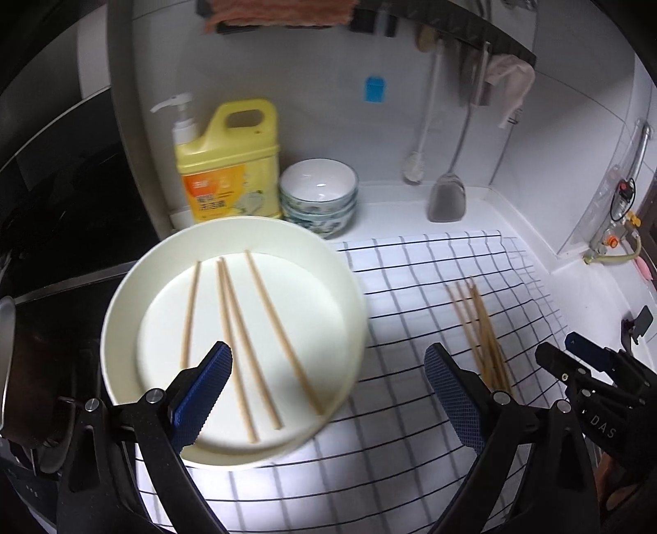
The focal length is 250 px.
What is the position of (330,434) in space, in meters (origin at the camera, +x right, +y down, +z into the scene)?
(0.002, 0.166, 0.225)

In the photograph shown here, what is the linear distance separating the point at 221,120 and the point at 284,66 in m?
0.13

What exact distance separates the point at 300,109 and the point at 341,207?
174 millimetres

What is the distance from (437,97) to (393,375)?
46.1 cm

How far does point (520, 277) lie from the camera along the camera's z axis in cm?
39.5

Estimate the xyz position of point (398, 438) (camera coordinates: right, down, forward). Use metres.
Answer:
(0.075, 0.177, 0.223)

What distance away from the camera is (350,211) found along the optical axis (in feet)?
1.24

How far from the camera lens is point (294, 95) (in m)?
0.31

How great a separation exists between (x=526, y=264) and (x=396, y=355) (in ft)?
1.25

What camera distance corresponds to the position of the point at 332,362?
259 millimetres

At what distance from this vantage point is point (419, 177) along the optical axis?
462mm

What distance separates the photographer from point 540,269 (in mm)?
418

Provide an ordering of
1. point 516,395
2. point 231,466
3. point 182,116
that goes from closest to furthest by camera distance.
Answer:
1. point 231,466
2. point 182,116
3. point 516,395

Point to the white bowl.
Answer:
(352, 287)

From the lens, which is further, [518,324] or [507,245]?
[507,245]

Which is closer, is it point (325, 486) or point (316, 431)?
point (316, 431)

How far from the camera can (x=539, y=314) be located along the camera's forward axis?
1.099 feet

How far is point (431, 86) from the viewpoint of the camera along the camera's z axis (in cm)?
32.6
